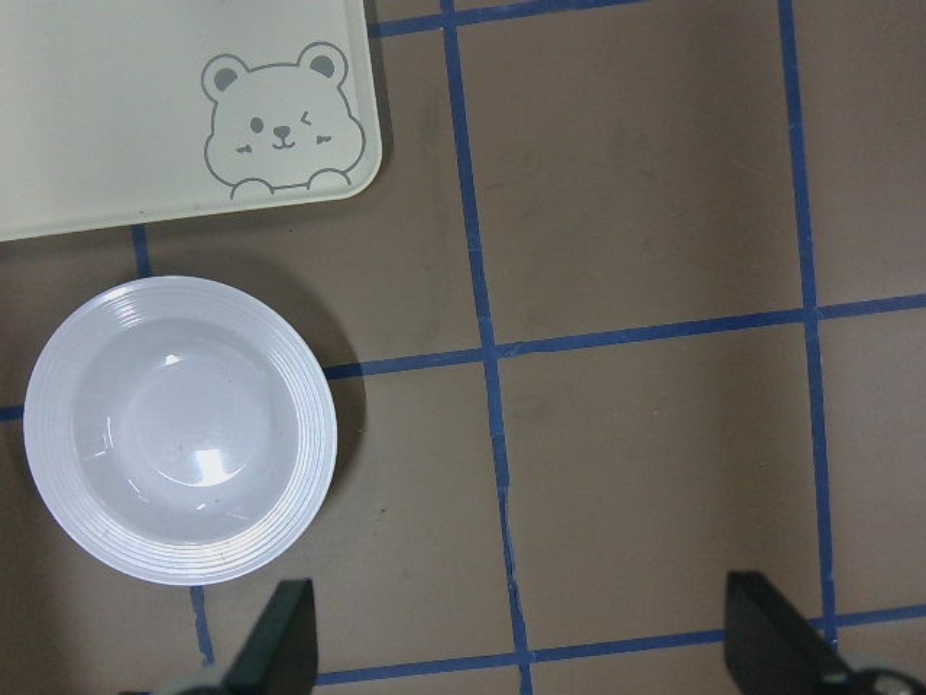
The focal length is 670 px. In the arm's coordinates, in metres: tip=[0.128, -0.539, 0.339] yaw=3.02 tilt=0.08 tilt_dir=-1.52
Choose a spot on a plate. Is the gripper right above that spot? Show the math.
Plate: at (181, 427)
Where the gripper would land: (490, 409)
Error right in the picture ≈ -0.229 m
Error up in the picture ≈ -0.009 m
Picture right, in the arm's axes = (cos(yaw), sin(yaw)) = (cos(3.02), sin(3.02)) = (-0.993, 0.121)
Picture up, in the arm's axes = (-sin(yaw), cos(yaw)) = (-0.121, -0.993)
Move = error right · picture right + error up · picture up = -0.229 · (-0.993, 0.121) + (-0.009) · (-0.121, -0.993) = (0.228, -0.019) m
New position = tip + move = (0.128, -0.539) + (0.228, -0.019) = (0.356, -0.558) m
Length of the move = √(0.228² + (-0.019)²) = 0.229 m
Lined up (within 0.02 m)? 0.229 ≥ 0.02, so no
